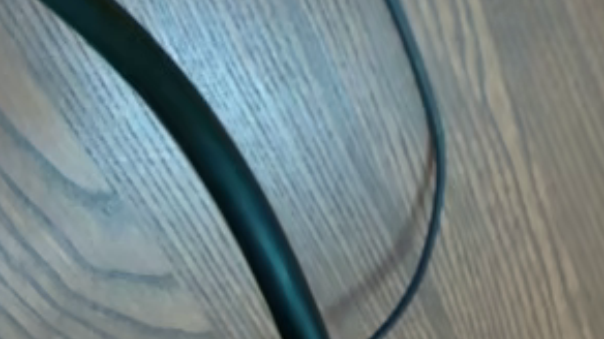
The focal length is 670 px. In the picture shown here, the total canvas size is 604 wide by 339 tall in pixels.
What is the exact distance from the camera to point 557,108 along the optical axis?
0.30 meters

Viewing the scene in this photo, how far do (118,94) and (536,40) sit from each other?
176mm

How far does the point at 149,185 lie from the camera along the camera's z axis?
0.789ft

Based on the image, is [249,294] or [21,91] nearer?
[21,91]

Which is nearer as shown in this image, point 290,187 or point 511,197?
point 290,187

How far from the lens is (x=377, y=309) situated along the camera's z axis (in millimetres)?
292

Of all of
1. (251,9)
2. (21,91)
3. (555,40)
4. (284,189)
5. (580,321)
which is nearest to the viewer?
(21,91)

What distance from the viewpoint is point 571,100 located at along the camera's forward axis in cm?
30.7

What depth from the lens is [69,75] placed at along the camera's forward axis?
22.2cm

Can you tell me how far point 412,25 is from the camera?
265 millimetres

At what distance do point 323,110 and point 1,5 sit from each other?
0.367 ft

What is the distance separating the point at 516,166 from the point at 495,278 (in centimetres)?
5.5

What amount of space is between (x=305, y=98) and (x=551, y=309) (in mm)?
181

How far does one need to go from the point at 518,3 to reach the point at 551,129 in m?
0.06

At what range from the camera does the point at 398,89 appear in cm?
26.9

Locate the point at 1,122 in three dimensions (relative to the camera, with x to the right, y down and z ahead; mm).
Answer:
(-93, -14, 218)

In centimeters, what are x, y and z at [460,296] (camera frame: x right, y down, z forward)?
(7.5, 6.0, 30.9)

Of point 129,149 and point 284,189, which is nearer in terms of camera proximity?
point 129,149

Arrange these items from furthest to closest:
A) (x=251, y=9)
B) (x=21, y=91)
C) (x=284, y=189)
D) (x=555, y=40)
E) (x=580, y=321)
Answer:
(x=580, y=321), (x=555, y=40), (x=284, y=189), (x=251, y=9), (x=21, y=91)

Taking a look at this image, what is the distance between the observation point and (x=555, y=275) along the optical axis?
1.086 ft

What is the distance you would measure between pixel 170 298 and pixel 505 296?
0.16 meters

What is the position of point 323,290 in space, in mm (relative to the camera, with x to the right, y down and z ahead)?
(9, 51, 279)

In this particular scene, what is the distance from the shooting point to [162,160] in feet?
0.79
